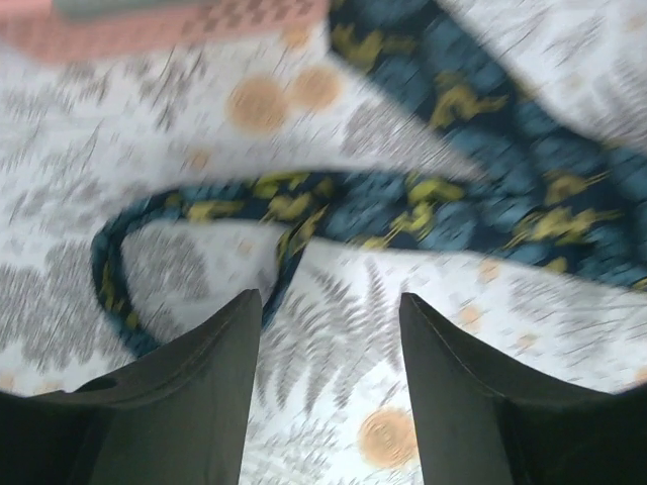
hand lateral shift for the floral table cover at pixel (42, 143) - 19.3cm to the left.
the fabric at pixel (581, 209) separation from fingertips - 19.4cm.
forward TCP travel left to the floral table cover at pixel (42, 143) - 15.3cm.
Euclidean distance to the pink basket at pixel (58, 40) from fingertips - 23.6cm.
